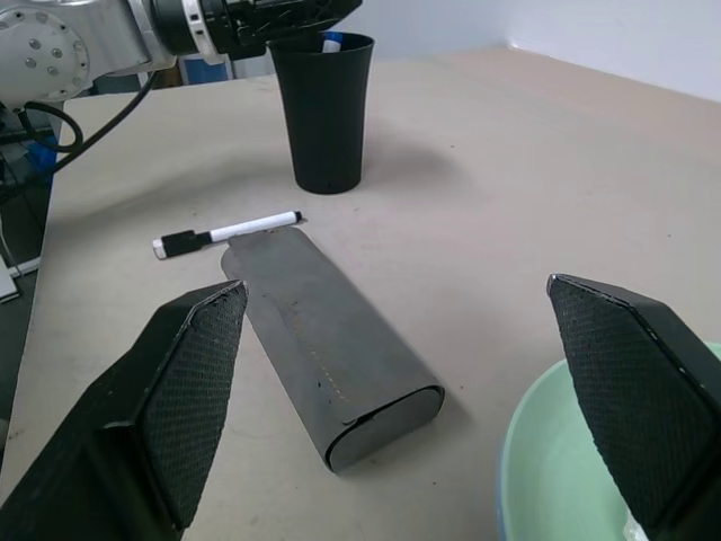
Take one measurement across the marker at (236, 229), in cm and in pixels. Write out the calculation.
Actual size ≈ 11.3 cm
Opposite edges: (153, 250), (301, 213)
Apparent size = √((301 - 153)² + (250 - 213)²) = 153 px
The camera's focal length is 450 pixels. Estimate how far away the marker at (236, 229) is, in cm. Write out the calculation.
Distance = focal length × actual size / apparent size = 450 × 11.3 / 153 = 33.2 cm
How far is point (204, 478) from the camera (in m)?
0.075
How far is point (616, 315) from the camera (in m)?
0.076
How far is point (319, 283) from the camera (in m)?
0.256
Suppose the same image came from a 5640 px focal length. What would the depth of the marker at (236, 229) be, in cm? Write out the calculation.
Distance = focal length × actual size / apparent size = 5640 × 11.3 / 153 = 416.5 cm
